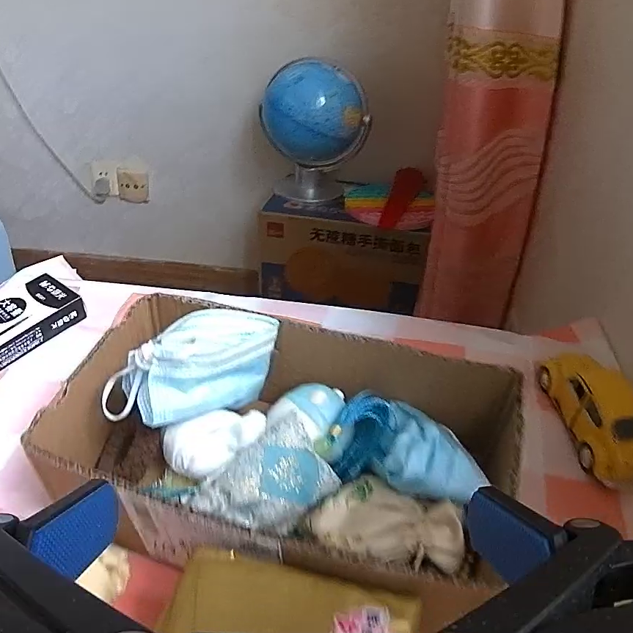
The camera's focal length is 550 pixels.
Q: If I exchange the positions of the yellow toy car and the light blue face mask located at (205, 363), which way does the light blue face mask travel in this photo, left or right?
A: right
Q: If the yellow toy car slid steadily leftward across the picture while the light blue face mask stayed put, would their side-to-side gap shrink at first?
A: yes
